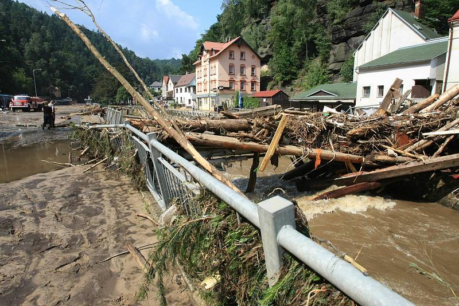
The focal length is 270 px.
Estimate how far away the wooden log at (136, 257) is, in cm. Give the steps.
Endpoints: (126, 242), (146, 271)
Physical size ≈ 43.7 cm
Size in pixels = √((146 - 126)² + (271 - 242)²) = 35 px
Distance from the camera = focal length × physical size / size in pixels = 270 × 43.7 / 35 = 337.1 cm
